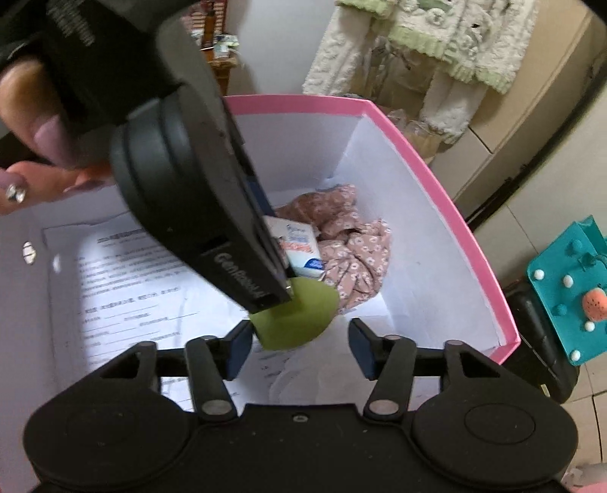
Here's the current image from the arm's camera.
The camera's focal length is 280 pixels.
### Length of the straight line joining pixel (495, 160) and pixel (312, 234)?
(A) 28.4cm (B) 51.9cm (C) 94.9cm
C

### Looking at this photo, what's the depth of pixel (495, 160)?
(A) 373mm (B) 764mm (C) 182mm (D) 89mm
B

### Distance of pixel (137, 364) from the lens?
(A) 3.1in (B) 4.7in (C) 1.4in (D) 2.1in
A

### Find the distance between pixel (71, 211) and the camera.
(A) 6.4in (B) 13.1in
A

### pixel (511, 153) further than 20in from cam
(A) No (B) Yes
B

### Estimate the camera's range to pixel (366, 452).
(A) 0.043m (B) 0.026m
A

